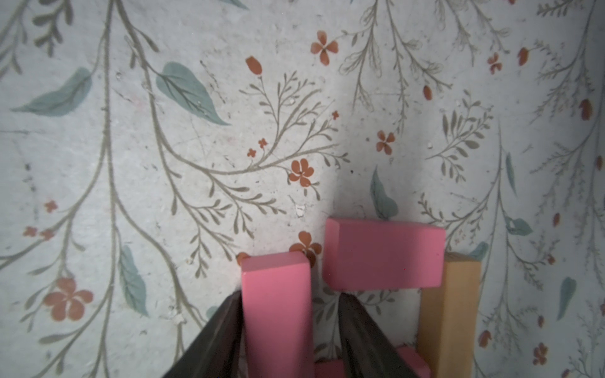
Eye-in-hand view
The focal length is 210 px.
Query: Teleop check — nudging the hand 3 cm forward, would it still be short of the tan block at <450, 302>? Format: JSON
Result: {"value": false}
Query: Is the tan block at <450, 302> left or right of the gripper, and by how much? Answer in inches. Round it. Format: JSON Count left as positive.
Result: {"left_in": -3}
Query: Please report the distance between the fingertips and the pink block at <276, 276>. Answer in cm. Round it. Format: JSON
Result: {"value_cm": 2}
